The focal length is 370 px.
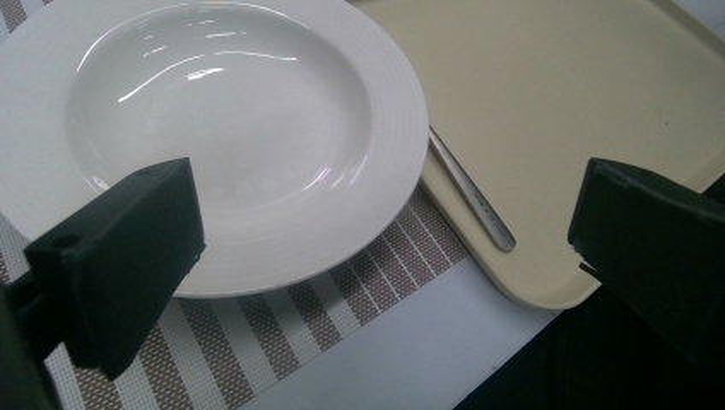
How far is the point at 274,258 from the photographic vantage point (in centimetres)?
16.0

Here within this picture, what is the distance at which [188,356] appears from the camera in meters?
0.16

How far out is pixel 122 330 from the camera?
6.3 cm

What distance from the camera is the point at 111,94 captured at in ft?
0.65

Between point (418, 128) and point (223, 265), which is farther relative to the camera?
point (418, 128)

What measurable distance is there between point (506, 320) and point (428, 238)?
61mm

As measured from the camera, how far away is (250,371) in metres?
0.16

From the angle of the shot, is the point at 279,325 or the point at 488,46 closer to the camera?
the point at 279,325

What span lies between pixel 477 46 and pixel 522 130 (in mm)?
83

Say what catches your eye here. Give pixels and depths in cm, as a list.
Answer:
- plate (223, 128): 21.1 cm

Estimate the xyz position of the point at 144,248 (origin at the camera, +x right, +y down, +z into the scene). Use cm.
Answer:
(-4.0, 0.8, 6.8)

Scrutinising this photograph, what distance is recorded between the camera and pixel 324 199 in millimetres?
193

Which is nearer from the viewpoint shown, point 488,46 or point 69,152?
point 69,152

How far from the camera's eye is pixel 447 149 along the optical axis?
238 mm

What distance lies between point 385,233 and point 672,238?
0.15 metres

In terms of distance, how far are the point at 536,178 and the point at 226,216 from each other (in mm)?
194

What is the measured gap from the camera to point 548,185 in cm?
24.5

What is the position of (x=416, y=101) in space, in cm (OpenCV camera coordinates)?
(3.1, -6.0, 21.6)
